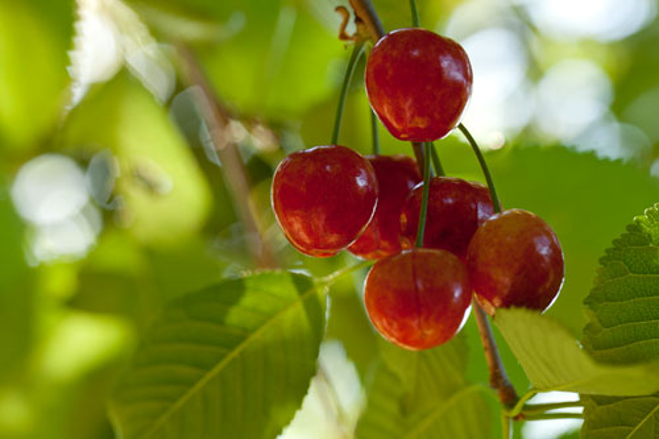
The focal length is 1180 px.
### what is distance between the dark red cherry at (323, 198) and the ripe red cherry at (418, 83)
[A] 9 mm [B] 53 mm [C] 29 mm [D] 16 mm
C

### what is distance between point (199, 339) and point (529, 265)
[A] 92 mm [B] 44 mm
A

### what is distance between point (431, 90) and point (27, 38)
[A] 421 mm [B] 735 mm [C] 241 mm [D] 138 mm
D

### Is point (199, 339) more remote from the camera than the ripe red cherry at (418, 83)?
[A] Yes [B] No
A

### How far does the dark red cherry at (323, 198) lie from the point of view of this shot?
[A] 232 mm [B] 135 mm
A

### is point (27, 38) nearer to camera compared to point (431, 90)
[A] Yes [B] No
B

